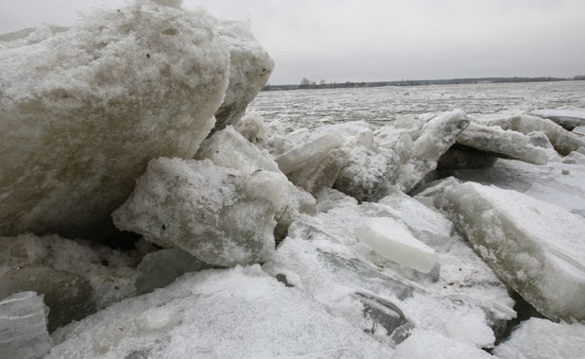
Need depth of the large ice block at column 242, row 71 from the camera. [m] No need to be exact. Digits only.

2.8

